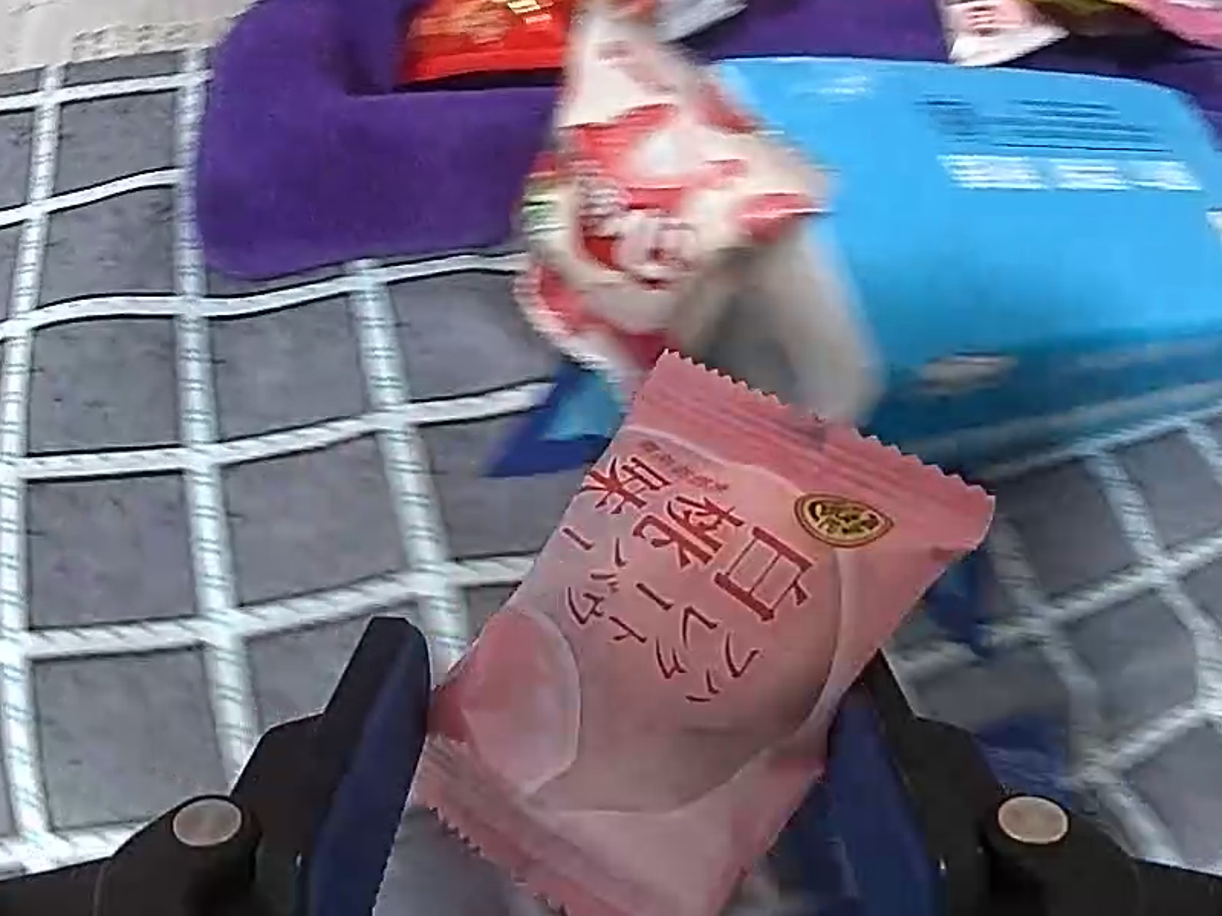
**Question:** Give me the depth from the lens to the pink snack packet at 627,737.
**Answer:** approx. 99 mm

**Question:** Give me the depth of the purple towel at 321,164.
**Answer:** approx. 195 mm

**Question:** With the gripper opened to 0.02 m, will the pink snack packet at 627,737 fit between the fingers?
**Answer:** no

